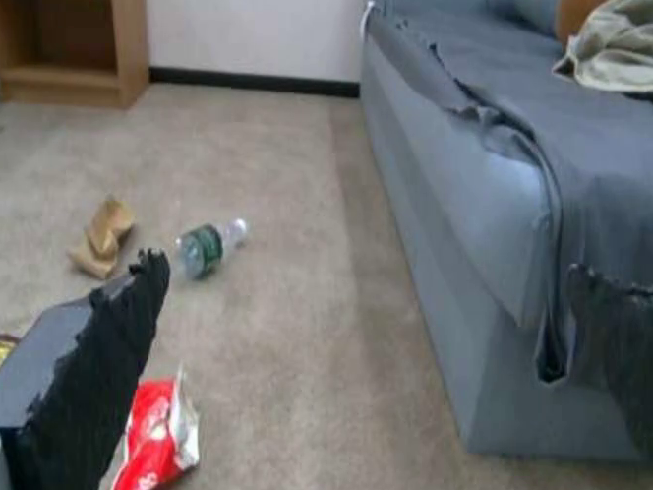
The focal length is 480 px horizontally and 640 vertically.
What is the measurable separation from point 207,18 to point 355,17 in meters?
0.563

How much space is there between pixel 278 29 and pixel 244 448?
1.512 metres

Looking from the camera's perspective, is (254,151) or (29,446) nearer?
(29,446)

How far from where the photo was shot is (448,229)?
70.0 centimetres

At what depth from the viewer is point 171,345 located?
29.12 inches

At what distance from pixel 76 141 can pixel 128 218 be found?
0.536 meters

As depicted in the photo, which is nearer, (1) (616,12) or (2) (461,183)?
(2) (461,183)

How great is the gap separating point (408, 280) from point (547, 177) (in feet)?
1.624

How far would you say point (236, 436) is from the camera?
2.018 feet

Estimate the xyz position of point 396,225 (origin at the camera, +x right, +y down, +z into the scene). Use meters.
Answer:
(0.159, -0.030, 1.088)

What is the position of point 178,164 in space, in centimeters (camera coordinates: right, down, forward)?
(-39.6, -15.9, 129.8)

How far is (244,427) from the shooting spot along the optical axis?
628 millimetres

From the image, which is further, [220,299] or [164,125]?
[164,125]

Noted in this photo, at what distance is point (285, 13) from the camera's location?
1.854 m

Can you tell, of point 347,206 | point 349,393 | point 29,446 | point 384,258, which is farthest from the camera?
point 347,206

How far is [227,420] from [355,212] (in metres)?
0.611

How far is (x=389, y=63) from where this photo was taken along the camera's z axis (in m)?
1.144

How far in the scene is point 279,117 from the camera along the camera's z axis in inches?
67.08

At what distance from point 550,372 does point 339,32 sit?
159.7cm

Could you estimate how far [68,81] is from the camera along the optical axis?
5.188ft

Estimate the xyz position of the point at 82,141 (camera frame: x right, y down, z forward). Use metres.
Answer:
(-0.695, -0.220, 1.376)

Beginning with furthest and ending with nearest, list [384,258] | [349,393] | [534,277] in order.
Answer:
1. [384,258]
2. [349,393]
3. [534,277]

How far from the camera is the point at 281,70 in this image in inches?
76.00
